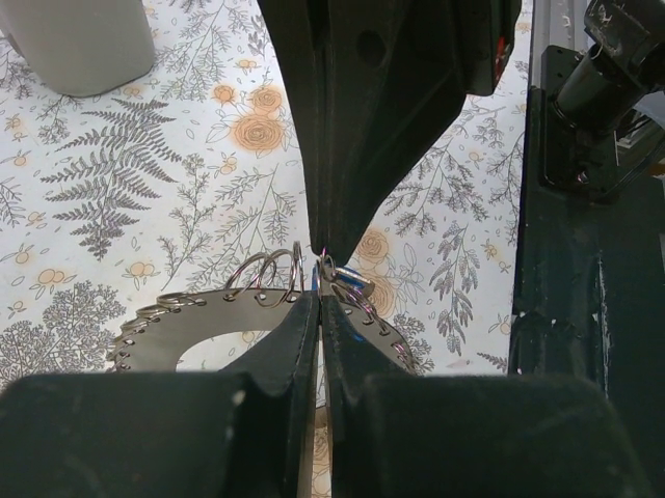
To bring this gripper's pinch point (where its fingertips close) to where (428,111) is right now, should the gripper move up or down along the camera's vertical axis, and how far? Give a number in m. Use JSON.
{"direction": "up", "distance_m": 0.070}

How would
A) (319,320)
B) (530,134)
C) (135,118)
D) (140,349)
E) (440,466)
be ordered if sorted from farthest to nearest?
(530,134), (135,118), (140,349), (319,320), (440,466)

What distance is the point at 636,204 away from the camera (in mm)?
361

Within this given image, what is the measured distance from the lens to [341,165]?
0.13 metres

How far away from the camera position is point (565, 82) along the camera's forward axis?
0.39 m

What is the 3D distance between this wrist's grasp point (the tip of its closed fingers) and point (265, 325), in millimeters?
26

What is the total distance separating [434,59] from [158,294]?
0.23m

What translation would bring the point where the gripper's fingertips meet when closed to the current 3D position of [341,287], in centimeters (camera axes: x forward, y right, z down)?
(0.9, 0.8, -0.4)

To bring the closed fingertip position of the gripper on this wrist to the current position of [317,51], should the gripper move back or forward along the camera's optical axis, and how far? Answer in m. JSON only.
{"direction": "back", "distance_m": 0.034}

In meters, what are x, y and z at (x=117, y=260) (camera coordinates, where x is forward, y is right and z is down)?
(0.288, -0.147, 0.006)

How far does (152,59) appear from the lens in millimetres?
372

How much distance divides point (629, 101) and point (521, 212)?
137mm

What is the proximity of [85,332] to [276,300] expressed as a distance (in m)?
0.18

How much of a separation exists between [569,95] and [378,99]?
1.161 feet

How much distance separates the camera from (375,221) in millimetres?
325

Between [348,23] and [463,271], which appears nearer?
[348,23]

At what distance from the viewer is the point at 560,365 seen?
0.29m

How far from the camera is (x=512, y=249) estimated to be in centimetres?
32.6

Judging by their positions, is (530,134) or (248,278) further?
(530,134)

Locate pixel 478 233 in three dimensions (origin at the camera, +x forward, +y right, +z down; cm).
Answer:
(33.0, 12.5, -1.5)

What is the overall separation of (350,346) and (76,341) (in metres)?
0.24

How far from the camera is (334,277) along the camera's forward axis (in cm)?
15.7

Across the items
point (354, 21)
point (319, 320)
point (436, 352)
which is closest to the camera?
point (354, 21)

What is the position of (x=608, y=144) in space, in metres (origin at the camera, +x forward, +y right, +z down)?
(0.382, 0.269, -0.103)

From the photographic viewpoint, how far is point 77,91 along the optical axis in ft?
1.13

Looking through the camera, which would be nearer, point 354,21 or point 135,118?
point 354,21

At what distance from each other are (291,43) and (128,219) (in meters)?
0.23
